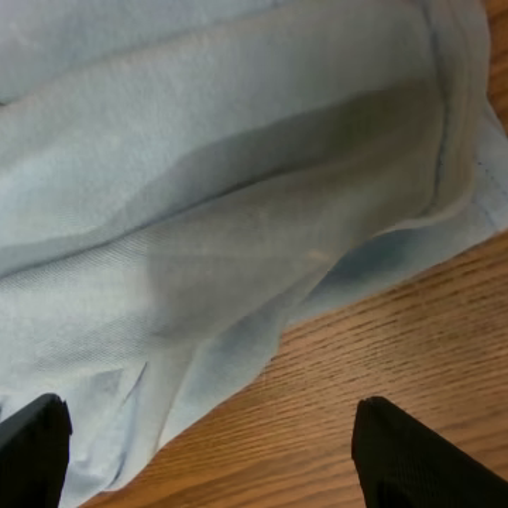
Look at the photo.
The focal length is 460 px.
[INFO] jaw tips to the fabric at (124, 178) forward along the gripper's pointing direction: 6.8cm
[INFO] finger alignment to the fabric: left by 2.7cm and up by 3.2cm
